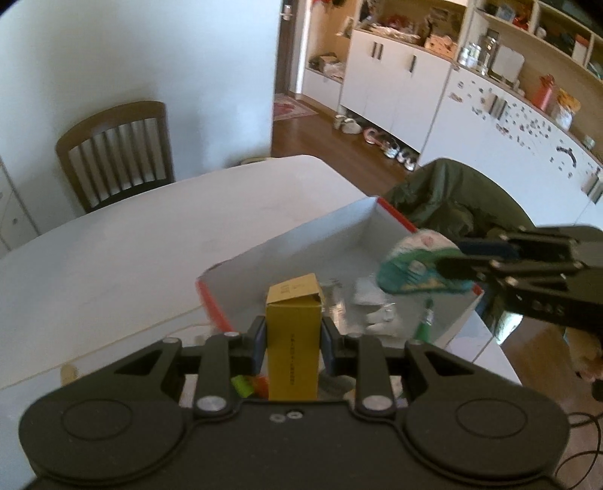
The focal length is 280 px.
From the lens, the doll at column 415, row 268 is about 202 millimeters away.
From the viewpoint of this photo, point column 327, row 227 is 374 millimeters away.
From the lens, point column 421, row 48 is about 1445 millimeters away.
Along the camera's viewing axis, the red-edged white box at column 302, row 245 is 363 millimeters out.
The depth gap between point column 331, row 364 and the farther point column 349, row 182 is 487 millimeters.
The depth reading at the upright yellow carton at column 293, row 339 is 132 millimeters.
